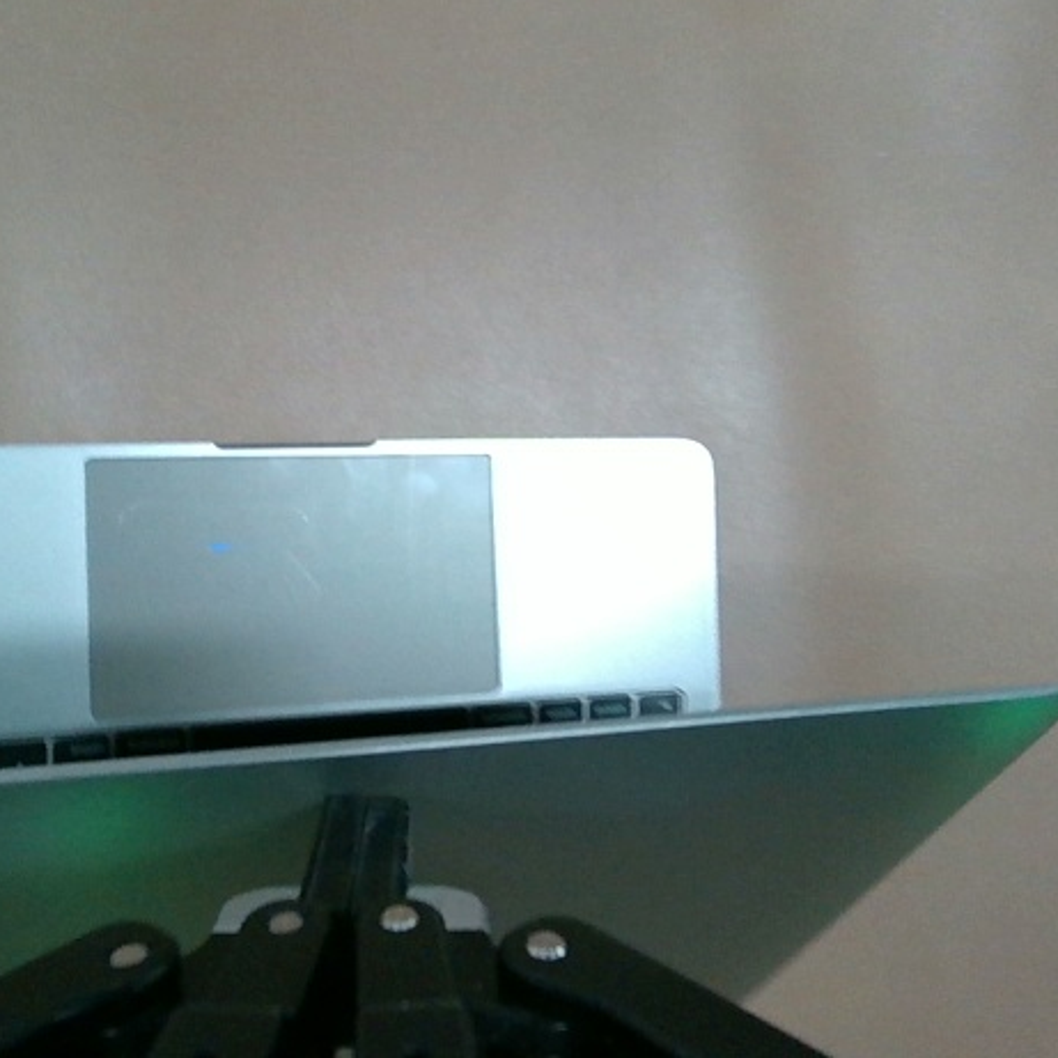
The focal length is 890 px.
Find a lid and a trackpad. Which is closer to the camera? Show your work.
Lid: at (783, 829), depth ≈ 19.7 cm
Trackpad: at (290, 584), depth ≈ 29.8 cm
Depths: 19.7 < 29.8
Closer to the camera: lid
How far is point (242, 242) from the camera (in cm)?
30.3
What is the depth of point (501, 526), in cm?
31.5
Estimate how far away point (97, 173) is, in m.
0.293
